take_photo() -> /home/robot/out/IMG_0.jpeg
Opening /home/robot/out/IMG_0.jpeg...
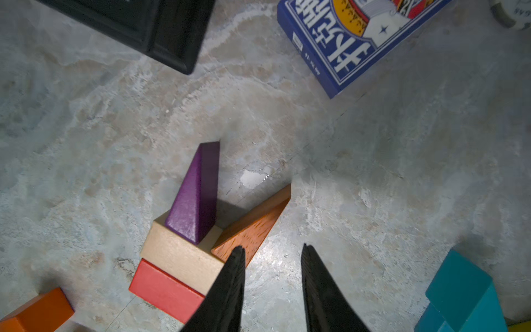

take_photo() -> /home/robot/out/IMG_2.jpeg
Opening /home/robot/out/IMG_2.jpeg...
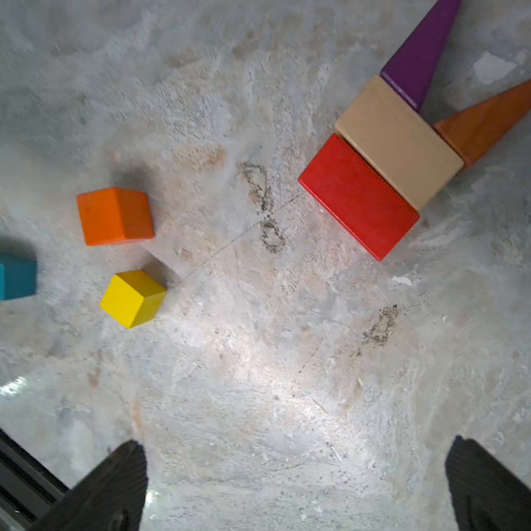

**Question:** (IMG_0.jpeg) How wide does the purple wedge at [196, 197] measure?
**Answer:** It's about 0.028 meters across.

